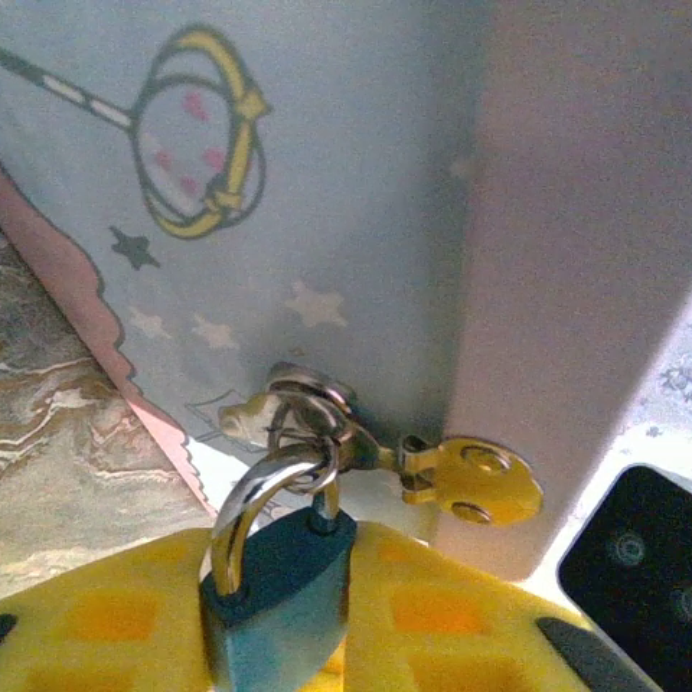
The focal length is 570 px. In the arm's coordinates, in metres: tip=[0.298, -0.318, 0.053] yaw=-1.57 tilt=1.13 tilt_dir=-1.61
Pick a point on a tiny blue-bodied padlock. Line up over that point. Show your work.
Tiny blue-bodied padlock: pixel (280, 613)
Spot straight below the gripper: (95, 492)
Offset right in the image: about -0.013 m, after correcting for the viewing angle (in raw pixels, the point is right of the landing spot)
Offset up in the image: about 0.005 m, after correcting for the viewing angle (in raw pixels, the point is below the landing spot)
Image right, in the arm's axes = (cos(yaw), sin(yaw)) = (cos(-1.57), sin(-1.57)) = (0.001, -1.000)
Image up, in the arm's axes = (-sin(yaw), cos(yaw)) = (1.000, 0.001)
Move = offset right * image right + offset up * image up = -0.013 * (0.001, -1.000) + 0.005 * (1.000, 0.001) = (0.005, 0.013) m
Goal = tip + move = (0.298, -0.318) + (0.005, 0.013) = (0.303, -0.305) m
Length of the move = sqrt(0.005^2 + 0.013^2) = 0.014 m
Lined up to begin with (within 0.02 m)? 0.014 < 0.02, so yes
